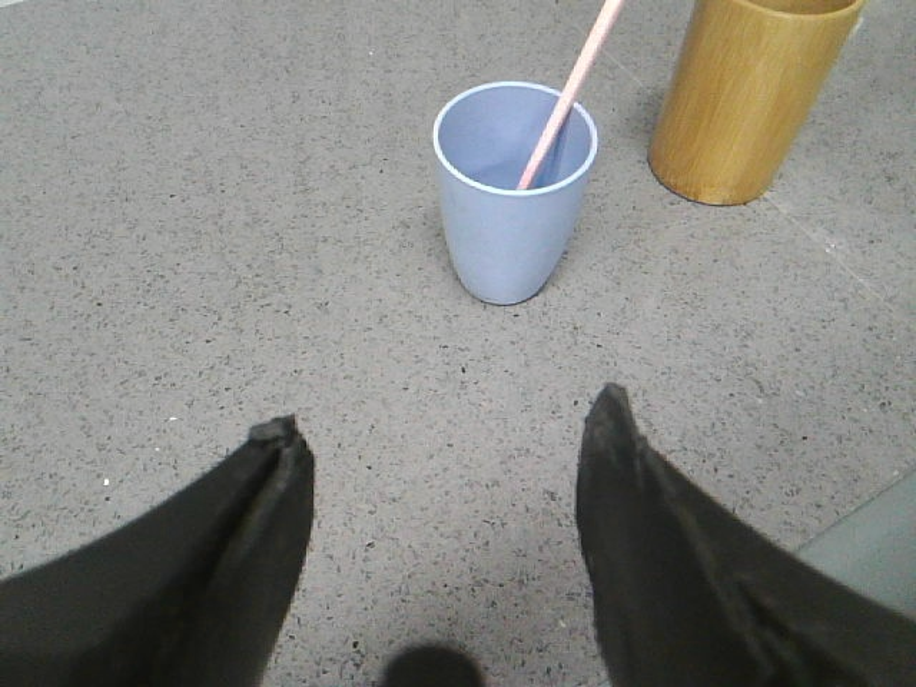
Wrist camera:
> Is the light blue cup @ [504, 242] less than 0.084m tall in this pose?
no
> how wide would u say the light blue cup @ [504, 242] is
0.068m
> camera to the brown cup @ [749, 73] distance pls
0.373m
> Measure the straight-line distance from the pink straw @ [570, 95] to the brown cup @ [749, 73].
0.108m
